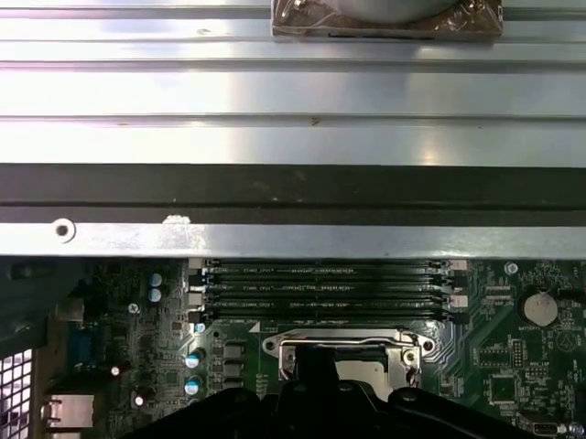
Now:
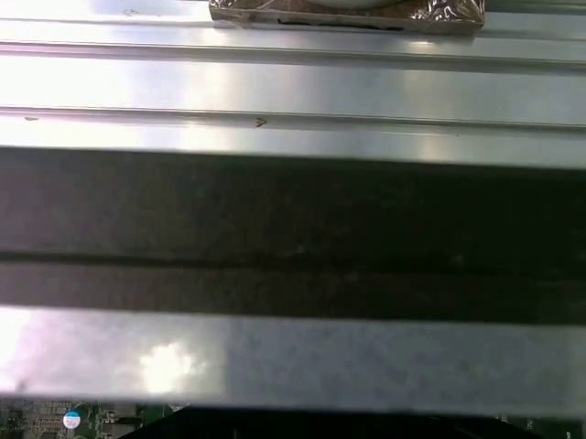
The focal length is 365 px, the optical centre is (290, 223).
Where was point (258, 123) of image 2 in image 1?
[313, 122]
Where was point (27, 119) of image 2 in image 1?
[119, 125]
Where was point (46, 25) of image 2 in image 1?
[134, 44]
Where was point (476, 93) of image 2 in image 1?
[497, 92]
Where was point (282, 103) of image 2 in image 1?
[334, 105]
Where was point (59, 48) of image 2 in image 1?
[146, 64]
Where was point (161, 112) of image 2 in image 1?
[233, 115]
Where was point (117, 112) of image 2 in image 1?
[197, 116]
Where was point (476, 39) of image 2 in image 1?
[495, 45]
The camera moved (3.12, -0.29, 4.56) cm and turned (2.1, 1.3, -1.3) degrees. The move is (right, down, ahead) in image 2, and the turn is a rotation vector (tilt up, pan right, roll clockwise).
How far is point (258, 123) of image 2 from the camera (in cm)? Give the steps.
In image 1: (313, 122)
Lens distortion: small
Corrected for the turn = (313, 122) rotated by (-2.1, -1.3, 1.3) degrees = (307, 137)
Shift in x = 307 − 258 = 49 px
Pixels from centre = 307 − 290 = 17 px
Depth = (focal length × move right − pixels from centre × move ahead) ÷ shift = (365 × 3.12 − 17 × 4.56) ÷ 49 = (1138.8 − 77.52) ÷ 49 = 1061.28 ÷ 49 = 21.7 cm
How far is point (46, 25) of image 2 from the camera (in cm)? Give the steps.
In image 1: (134, 44)
Lens distortion: small
Corrected for the turn = (134, 44) rotated by (-2.1, -1.3, 1.3) degrees = (131, 55)
Shift in x = 131 − 46 = 85 px
Pixels from centre = 131 − 290 = -159 px
Depth = (focal length × move right − pixels from centre × move ahead) ÷ shift = (365 × 3.12 − (-159) × 4.56) ÷ 85 = (1138.8 − (-725.04)) ÷ 85 = 1863.84 ÷ 85 = 21.9 cm
